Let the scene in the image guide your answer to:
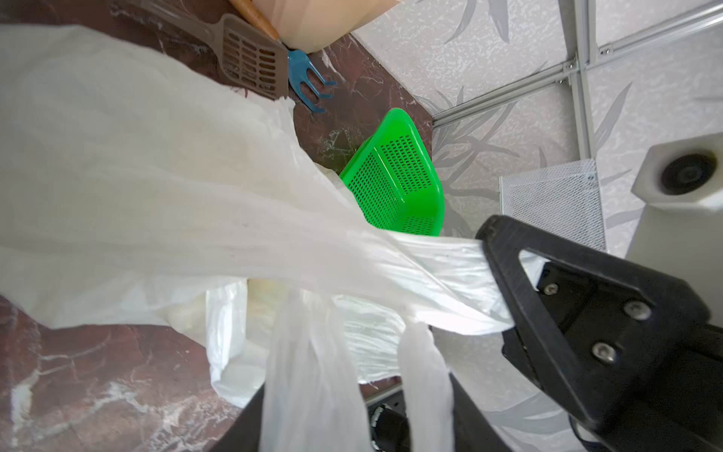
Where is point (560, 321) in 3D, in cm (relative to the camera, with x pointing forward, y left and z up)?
(12.0, -9.5, -4.3)

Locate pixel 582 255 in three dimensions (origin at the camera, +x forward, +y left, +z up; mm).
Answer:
(105, -92, -12)

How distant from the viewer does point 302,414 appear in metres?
0.067

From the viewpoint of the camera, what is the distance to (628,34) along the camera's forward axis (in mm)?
555

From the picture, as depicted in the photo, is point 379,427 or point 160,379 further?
point 379,427

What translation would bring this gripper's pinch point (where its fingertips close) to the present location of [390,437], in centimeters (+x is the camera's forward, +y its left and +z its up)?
(37.0, -5.6, -31.5)

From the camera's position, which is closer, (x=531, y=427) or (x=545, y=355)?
(x=545, y=355)

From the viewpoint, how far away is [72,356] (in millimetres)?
228

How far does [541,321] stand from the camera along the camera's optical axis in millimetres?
103

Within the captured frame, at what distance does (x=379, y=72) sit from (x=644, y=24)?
1.845 ft

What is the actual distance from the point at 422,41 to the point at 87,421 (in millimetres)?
804

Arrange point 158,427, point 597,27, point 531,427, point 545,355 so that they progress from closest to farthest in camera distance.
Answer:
point 545,355 → point 158,427 → point 597,27 → point 531,427

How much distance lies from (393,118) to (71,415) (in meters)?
0.533

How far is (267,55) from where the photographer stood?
38.7 centimetres

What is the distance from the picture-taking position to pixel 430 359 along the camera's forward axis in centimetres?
8.2

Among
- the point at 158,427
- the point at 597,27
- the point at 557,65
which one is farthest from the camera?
the point at 557,65

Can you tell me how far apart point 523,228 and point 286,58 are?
1.389 feet

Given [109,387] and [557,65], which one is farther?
[557,65]

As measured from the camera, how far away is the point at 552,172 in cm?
58.3

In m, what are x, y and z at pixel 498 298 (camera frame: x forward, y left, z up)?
(0.110, -0.060, -0.030)

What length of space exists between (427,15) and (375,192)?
37.7cm

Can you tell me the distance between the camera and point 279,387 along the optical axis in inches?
2.78

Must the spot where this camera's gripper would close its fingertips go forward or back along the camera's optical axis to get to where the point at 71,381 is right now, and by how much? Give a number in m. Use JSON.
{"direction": "forward", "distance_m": 0.131}

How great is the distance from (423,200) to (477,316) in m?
0.523

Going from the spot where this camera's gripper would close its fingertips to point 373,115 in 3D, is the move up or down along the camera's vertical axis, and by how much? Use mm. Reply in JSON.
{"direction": "up", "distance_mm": 288}

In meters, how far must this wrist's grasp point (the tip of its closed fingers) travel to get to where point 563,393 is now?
0.083

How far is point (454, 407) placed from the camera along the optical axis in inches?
2.68
